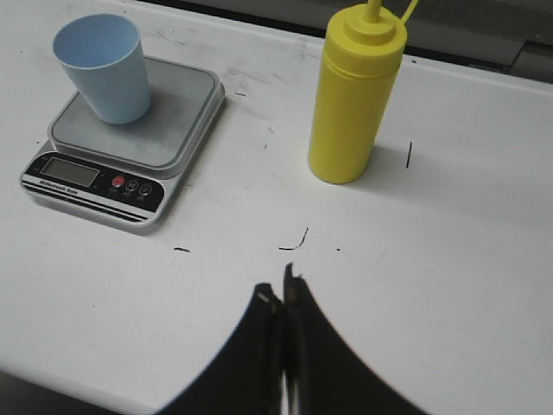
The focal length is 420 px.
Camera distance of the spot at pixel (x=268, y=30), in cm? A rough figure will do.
Approx. 58 cm
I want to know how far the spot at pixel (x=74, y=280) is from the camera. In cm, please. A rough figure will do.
Approx. 38 cm
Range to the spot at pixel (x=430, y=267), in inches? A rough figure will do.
Approx. 16 in
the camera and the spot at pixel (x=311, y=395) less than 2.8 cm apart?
No
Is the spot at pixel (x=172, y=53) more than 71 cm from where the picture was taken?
No
